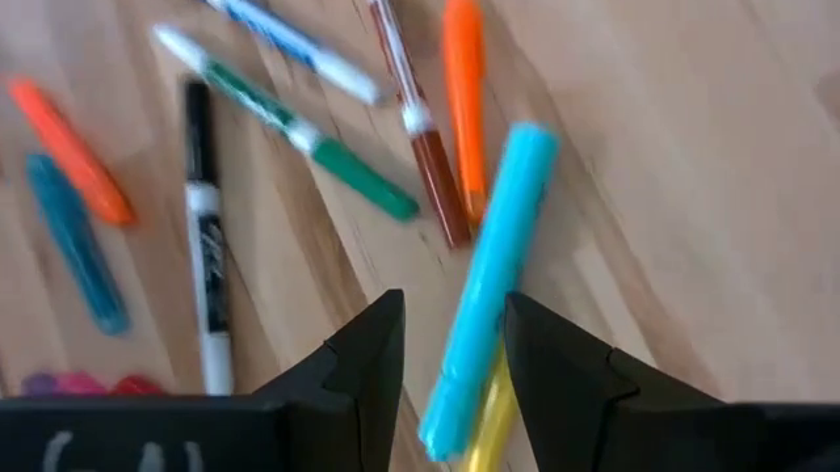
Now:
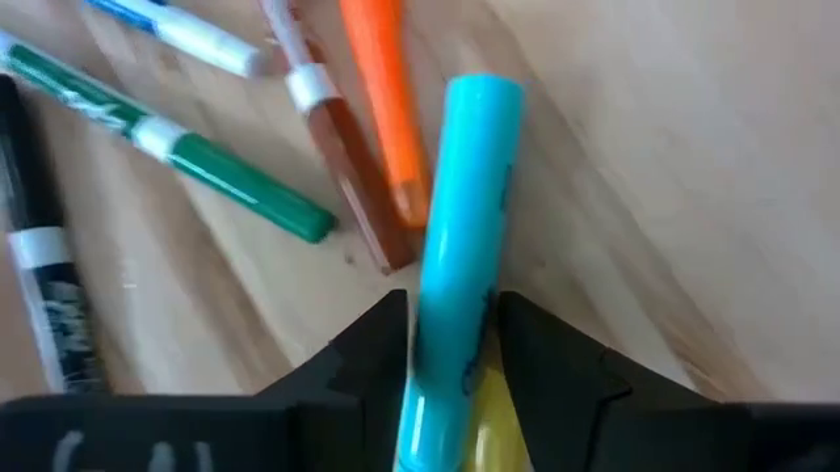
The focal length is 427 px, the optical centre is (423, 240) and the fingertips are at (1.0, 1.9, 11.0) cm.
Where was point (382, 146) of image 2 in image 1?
[460, 165]
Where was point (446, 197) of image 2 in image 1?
[497, 209]
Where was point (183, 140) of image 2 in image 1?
[315, 137]
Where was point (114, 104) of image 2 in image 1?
[272, 106]
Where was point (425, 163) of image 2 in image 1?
[487, 180]
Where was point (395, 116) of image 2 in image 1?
[472, 146]
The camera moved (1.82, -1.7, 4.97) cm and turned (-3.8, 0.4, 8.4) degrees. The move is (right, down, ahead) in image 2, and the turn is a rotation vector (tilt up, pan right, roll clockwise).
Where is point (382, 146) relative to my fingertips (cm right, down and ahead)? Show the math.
In image 1: (460, 165)
Lens distortion: small
With the camera's turn undone = (460, 165) rotated by (3.8, -0.4, -8.4) degrees = (444, 131)
Shift in x = 444 - 382 = 62 px
Pixels from centre = 444 - 423 = 21 px
Depth = (focal length * move right - pixels from centre * move ahead) / shift = (427 * 1.82 - 21 * 4.97) / 62 = (777.14 - 104.37) / 62 = 672.77 / 62 = 10.9 cm
Right of the camera = (x - centre x) * depth / focal length = (382 - 423) * 10.9 / 427 = -1.0 cm
Down from the camera = (y - centre y) * depth / focal length = (146 - 240) * 10.9 / 427 = -2.4 cm
From the fingertips = (right, down, depth) - fingertips = (-1.0, -2.4, 10.9) - (1.0, 1.9, 11.0) = (-2.0, -4.3, -0.1) cm
Between the fingers? no
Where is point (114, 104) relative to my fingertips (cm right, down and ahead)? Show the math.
In image 1: (272, 106)
Lens distortion: small
With the camera's turn undone = (272, 106) rotated by (3.8, -0.4, -8.4) degrees = (245, 98)
Shift in x = 245 - 114 = 131 px
Pixels from centre = 245 - 423 = -178 px
Depth = (focal length * move right - pixels from centre * move ahead) / shift = (427 * 1.82 - (-178) * 4.97) / 131 = (777.14 - (-884.66)) / 131 = 1661.8 / 131 = 12.7 cm
Right of the camera = (x - centre x) * depth / focal length = (114 - 423) * 12.7 / 427 = -9.2 cm
Down from the camera = (y - centre y) * depth / focal length = (104 - 240) * 12.7 / 427 = -4.0 cm
From the fingertips = (right, down, depth) - fingertips = (-9.2, -4.0, 12.7) - (1.0, 1.9, 11.0) = (-10.2, -5.9, 1.7) cm
Between the fingers? no
